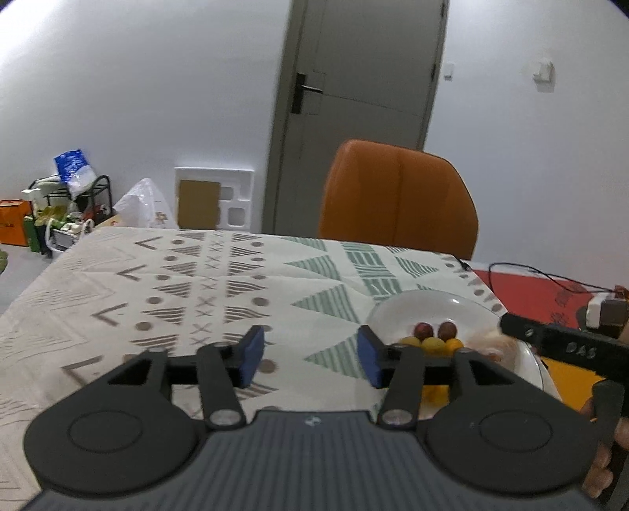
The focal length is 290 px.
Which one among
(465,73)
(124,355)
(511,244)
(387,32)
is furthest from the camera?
(387,32)

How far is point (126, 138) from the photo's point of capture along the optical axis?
4.459 feet

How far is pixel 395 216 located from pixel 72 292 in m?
0.74

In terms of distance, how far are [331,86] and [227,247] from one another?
1344 mm

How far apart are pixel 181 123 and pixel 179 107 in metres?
0.10

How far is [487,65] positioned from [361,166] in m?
1.00

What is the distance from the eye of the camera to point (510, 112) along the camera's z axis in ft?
2.82

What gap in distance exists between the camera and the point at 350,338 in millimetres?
299

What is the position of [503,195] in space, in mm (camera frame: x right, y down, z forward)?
(765, -267, 969)

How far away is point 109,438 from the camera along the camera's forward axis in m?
0.04

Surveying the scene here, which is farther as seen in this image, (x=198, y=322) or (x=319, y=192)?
(x=319, y=192)

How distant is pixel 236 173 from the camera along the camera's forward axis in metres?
1.55

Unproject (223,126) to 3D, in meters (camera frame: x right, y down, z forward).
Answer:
(-0.483, -0.742, 1.424)

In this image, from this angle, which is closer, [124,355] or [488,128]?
[124,355]

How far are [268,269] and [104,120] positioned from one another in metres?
1.72

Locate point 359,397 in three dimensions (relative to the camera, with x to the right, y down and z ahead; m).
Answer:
(0.042, 0.118, 0.236)

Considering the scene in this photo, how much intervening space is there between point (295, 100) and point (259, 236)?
1238 mm

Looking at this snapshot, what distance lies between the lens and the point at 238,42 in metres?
1.19

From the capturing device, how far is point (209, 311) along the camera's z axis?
0.987ft

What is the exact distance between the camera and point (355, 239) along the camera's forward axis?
69.0 centimetres

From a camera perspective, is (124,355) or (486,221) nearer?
(124,355)

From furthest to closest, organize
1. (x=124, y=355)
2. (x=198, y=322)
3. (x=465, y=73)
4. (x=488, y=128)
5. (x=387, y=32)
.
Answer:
1. (x=387, y=32)
2. (x=465, y=73)
3. (x=488, y=128)
4. (x=198, y=322)
5. (x=124, y=355)

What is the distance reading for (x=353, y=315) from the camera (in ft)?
1.09
